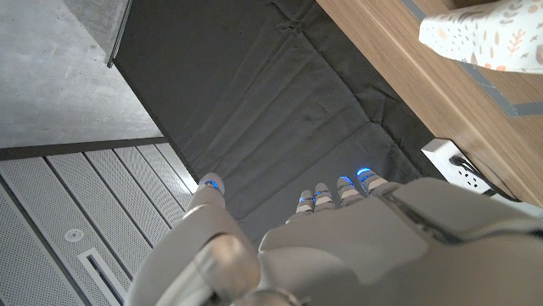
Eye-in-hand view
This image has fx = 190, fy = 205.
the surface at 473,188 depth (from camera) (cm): 47.5
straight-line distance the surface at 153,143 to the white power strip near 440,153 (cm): 203.4
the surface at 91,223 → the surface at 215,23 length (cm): 119.3
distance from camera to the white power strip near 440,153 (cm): 47.8
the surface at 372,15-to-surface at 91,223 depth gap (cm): 69.0
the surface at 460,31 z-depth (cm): 18.7
